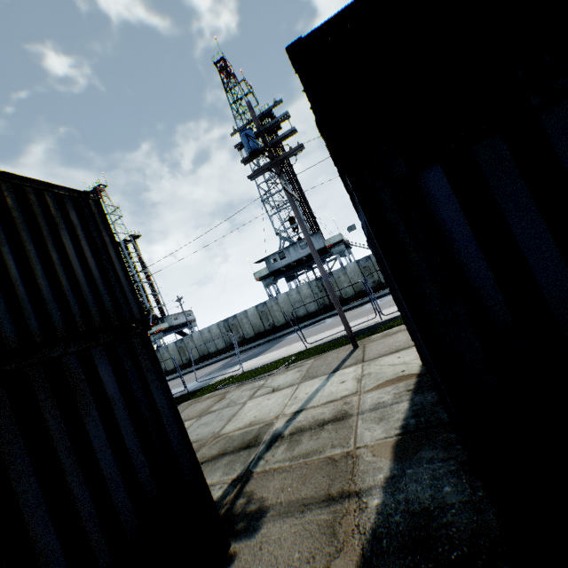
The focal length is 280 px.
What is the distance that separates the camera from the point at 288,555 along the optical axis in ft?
9.84

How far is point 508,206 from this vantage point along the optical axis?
1.44 meters

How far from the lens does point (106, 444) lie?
2.74 metres

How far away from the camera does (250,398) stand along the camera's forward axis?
9.48 metres

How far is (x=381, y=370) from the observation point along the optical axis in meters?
6.98

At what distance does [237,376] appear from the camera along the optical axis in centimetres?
1378

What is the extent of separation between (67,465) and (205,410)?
864 cm

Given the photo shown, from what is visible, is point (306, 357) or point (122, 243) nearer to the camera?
point (306, 357)

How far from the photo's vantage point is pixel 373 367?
24.3 feet

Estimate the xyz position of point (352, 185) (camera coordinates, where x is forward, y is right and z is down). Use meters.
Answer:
(1.60, 0.39, -0.56)

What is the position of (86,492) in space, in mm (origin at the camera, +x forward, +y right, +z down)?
(2451, -1704, 1796)

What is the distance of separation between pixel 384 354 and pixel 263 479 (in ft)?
16.0

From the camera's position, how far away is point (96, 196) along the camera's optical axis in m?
5.74

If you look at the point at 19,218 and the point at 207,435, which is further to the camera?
the point at 207,435

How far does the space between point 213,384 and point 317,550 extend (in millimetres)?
12738

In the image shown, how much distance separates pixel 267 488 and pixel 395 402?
103 inches

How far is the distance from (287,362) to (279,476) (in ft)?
25.5

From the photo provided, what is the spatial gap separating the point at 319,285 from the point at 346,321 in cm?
1711

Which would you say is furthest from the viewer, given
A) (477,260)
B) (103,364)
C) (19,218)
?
(19,218)

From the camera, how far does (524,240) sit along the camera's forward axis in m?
1.43

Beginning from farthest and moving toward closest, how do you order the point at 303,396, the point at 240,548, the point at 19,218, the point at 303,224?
the point at 303,224, the point at 303,396, the point at 19,218, the point at 240,548

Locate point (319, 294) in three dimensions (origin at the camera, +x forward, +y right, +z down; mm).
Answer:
(27141, 3350, 975)

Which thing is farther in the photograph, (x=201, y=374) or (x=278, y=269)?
(x=278, y=269)
